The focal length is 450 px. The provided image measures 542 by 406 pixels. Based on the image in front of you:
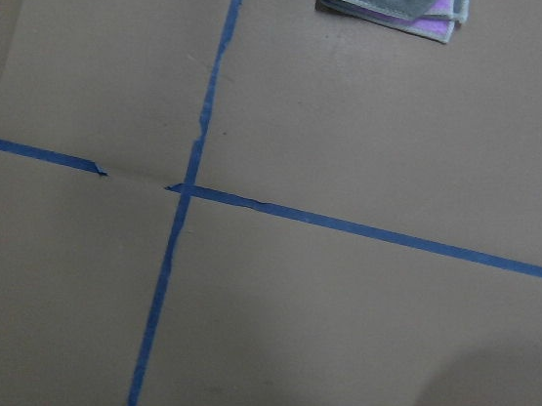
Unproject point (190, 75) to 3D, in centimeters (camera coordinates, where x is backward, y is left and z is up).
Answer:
(-41.2, 7.3, 11.7)

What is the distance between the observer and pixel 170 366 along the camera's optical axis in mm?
410

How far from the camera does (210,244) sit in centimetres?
41.2

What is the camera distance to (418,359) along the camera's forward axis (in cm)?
41.7

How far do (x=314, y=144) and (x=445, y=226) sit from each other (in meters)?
0.14

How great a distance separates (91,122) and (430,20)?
12.81 inches

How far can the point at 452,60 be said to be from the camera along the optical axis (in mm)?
420

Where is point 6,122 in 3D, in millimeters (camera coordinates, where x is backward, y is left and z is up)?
(-407, 238, 73)

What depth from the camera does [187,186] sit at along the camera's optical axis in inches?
16.20

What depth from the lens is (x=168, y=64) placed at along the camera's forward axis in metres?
0.41

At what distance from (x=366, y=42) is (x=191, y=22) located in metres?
0.16

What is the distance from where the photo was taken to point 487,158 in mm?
420

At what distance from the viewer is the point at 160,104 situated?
1.349 feet

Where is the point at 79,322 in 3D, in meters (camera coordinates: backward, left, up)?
(-0.408, 0.171, -0.107)

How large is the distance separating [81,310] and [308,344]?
20.6 cm

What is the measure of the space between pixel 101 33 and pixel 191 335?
0.29m

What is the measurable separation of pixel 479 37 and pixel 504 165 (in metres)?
0.12

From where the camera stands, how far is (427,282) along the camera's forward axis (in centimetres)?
41.8
